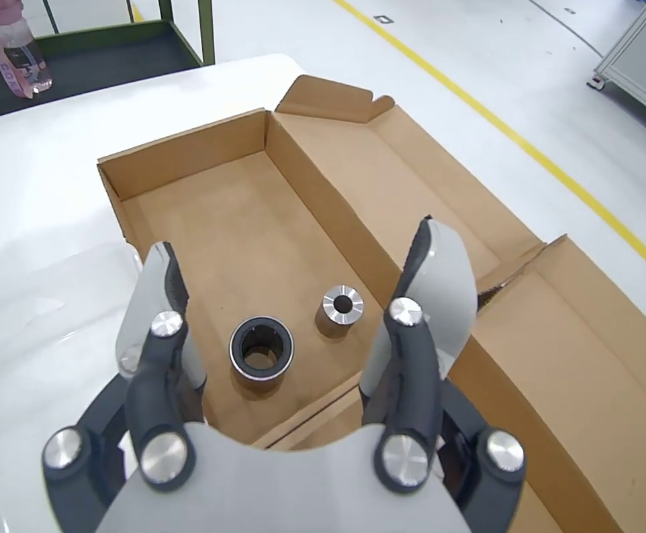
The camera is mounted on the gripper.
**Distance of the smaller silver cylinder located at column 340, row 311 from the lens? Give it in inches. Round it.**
13 inches

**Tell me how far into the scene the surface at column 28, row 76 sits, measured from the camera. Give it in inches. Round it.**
24 inches

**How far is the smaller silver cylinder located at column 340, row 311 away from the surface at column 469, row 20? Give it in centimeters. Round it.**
304 centimeters

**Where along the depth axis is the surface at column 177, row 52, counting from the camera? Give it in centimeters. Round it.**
78 centimeters

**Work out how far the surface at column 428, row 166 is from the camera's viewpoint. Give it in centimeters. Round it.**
50 centimeters

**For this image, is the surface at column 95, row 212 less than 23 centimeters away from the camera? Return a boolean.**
false

